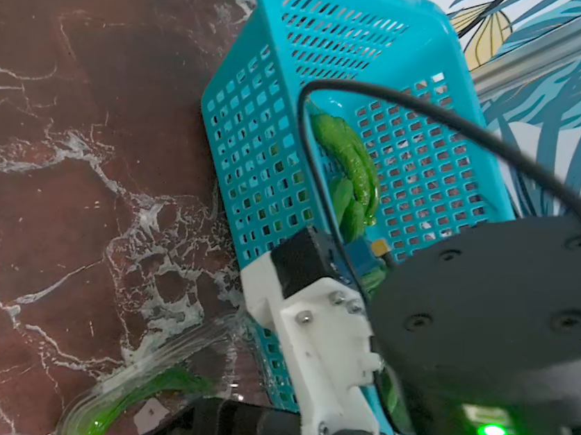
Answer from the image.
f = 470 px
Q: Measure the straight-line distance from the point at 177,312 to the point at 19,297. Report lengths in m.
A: 0.108
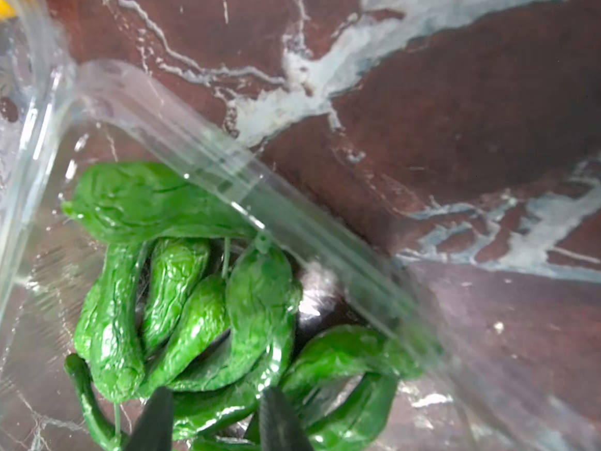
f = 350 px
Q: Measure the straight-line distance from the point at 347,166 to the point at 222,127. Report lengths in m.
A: 0.043
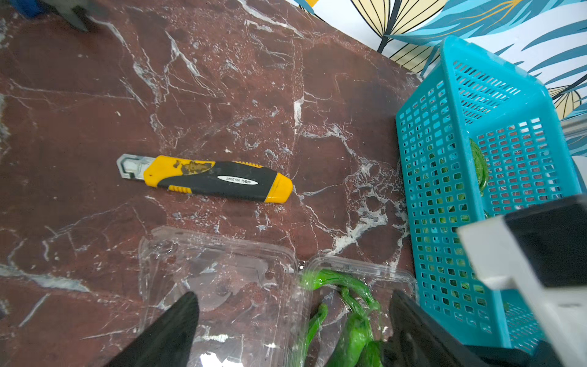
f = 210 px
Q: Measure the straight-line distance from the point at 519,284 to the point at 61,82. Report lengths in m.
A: 0.346
